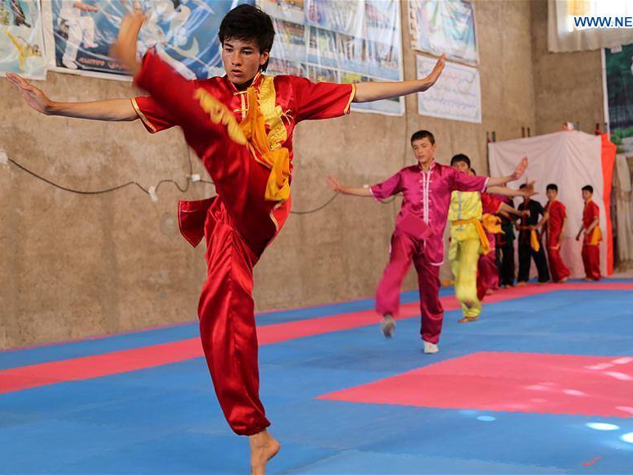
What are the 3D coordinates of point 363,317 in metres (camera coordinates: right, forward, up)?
(0.51, 8.15, -0.86)

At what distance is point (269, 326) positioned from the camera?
760cm

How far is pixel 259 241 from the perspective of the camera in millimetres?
2495

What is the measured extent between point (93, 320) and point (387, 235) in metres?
5.18

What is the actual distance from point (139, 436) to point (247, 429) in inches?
40.4

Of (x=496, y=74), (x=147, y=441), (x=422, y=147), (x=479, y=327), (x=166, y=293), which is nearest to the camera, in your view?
(x=147, y=441)

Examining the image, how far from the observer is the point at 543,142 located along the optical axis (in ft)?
41.3

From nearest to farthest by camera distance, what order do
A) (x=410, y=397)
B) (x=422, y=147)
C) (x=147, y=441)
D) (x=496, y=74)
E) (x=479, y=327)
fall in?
(x=147, y=441) < (x=410, y=397) < (x=422, y=147) < (x=479, y=327) < (x=496, y=74)

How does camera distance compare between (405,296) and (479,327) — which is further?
(405,296)

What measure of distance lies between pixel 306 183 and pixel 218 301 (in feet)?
24.8

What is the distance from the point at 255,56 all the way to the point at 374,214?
8.64 metres

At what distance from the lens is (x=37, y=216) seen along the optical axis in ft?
23.4

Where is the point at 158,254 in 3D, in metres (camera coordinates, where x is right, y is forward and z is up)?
(-1.70, 8.13, -0.18)

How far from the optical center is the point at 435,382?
13.6 feet

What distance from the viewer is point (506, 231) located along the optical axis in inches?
452

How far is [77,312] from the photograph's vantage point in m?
7.39

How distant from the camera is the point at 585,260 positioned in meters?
12.0

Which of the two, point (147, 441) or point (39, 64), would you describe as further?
point (39, 64)

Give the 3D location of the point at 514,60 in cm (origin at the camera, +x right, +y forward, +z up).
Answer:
(385, 1453, 344)

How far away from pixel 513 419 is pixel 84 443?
1793mm

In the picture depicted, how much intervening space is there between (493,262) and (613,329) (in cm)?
272

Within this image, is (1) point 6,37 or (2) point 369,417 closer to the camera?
(2) point 369,417

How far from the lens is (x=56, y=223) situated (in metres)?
7.27
